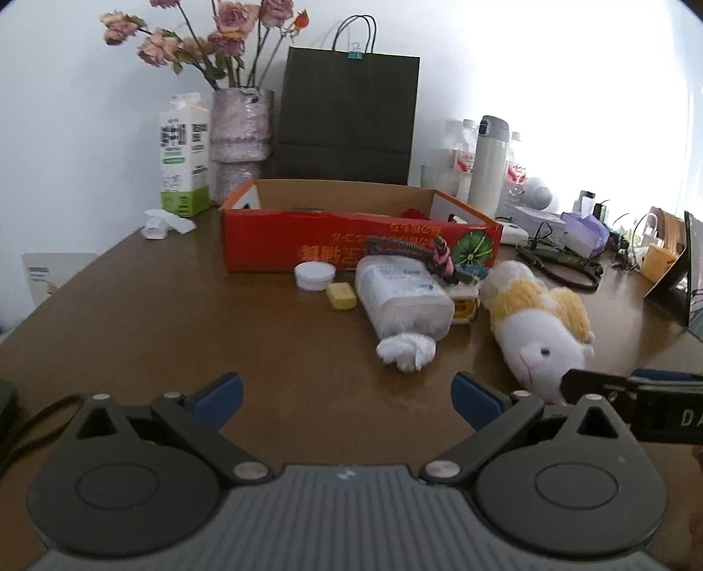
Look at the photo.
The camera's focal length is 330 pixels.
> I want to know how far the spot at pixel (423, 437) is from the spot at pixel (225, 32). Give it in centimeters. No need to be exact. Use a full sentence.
The straight-line distance between the spot at pixel (423, 437) and the spot at pixel (225, 32) is 59 cm.
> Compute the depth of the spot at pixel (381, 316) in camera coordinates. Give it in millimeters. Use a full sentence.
The estimated depth of the spot at pixel (381, 316) from the camera is 252 mm.
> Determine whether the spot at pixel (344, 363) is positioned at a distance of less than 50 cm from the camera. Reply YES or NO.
YES
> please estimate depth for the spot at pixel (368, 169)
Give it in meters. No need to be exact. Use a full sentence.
The camera is separated from the spot at pixel (368, 169) by 0.58 m.
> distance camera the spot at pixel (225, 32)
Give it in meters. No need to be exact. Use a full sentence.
The spot at pixel (225, 32) sits 0.37 m from the camera.
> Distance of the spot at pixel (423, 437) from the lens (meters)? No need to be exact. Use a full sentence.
The range from the camera to the spot at pixel (423, 437) is 0.18 m.
